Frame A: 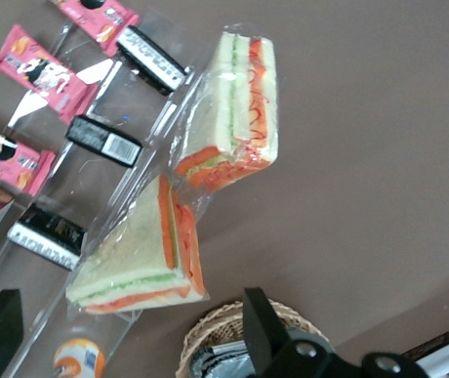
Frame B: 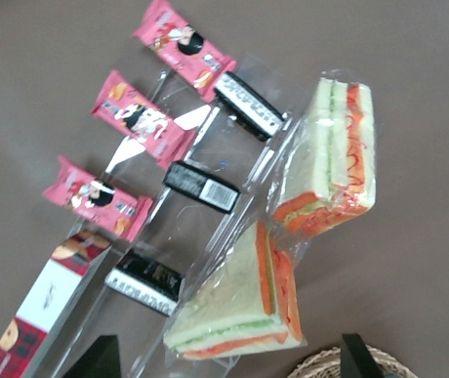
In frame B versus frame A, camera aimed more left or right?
left
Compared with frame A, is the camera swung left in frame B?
yes
